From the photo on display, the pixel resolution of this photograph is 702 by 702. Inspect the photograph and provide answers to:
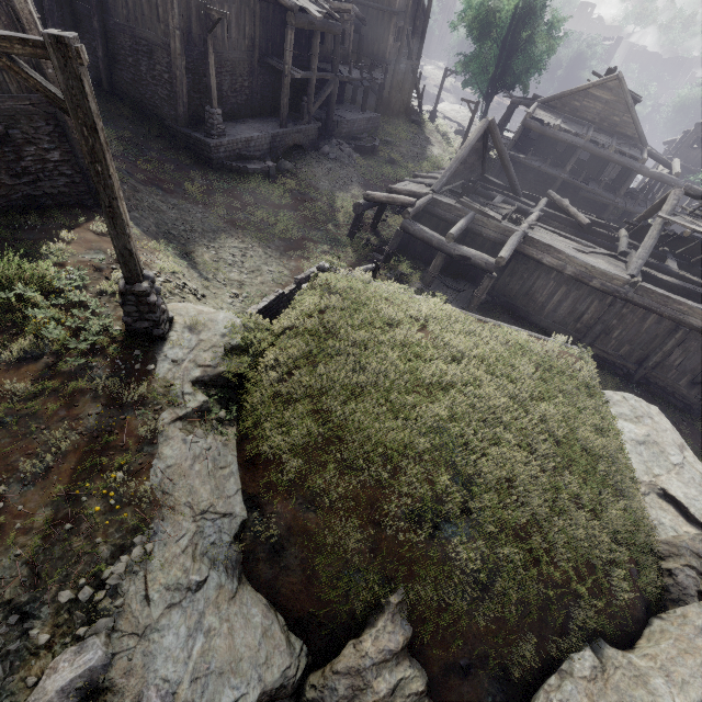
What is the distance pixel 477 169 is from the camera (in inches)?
846

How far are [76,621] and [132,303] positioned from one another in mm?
5018

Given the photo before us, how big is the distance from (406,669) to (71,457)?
5854 mm

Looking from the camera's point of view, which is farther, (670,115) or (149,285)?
(670,115)

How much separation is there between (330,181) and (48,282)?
16.7m

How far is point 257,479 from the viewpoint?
599 cm

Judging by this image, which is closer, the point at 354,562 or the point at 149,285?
the point at 354,562

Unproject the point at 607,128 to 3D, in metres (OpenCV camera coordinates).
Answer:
(19.20, -16.65, 26.31)

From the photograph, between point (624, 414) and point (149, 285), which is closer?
point (149, 285)

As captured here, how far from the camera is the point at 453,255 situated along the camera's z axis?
587 inches

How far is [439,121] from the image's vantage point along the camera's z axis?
4019 centimetres

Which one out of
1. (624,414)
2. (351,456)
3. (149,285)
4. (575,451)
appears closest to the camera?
(351,456)

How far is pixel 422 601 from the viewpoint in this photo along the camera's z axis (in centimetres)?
535

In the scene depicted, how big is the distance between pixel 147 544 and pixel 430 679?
4533mm

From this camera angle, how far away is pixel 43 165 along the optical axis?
9461mm

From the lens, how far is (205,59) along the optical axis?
15188mm

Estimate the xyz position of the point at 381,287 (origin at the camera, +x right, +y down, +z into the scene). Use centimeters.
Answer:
(84, -175, 974)

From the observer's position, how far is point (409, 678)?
4.96 m

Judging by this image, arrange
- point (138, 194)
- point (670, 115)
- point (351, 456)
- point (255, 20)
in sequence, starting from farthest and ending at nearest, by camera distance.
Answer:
1. point (670, 115)
2. point (255, 20)
3. point (138, 194)
4. point (351, 456)

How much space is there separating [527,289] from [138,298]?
15433mm

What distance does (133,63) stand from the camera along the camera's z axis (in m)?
16.9

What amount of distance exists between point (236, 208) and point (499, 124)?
28.9 meters

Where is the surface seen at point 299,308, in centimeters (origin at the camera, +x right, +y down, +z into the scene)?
(-125, -104, 863)
